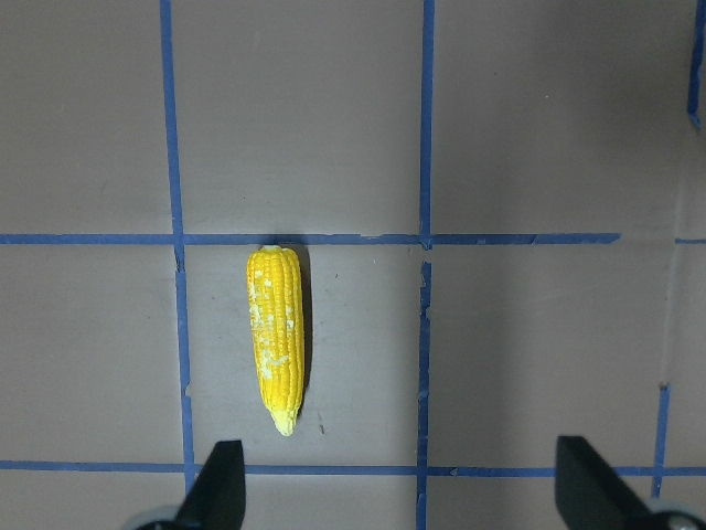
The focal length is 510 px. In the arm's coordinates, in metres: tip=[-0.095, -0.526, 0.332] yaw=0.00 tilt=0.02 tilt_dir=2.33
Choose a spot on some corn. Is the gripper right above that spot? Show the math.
Corn: at (273, 265)
Spot straight below the gripper: (376, 291)
Error right in the image: about -0.091 m
Error up in the image: about 0.032 m
Image right, in the arm's axes = (cos(yaw), sin(yaw)) = (cos(0.00), sin(0.00)) = (1.000, 0.000)
Image up, in the arm's axes = (-sin(yaw), cos(yaw)) = (0.000, 1.000)
Move = error right * image right + error up * image up = -0.091 * (1.000, 0.000) + 0.032 * (0.000, 1.000) = (-0.091, 0.032) m
Target = tip + move = (-0.095, -0.526) + (-0.091, 0.032) = (-0.186, -0.494) m
Length of the move = sqrt((-0.091)^2 + 0.032^2) = 0.096 m
Lined up (within 0.02 m)? 0.096 >= 0.02, so no
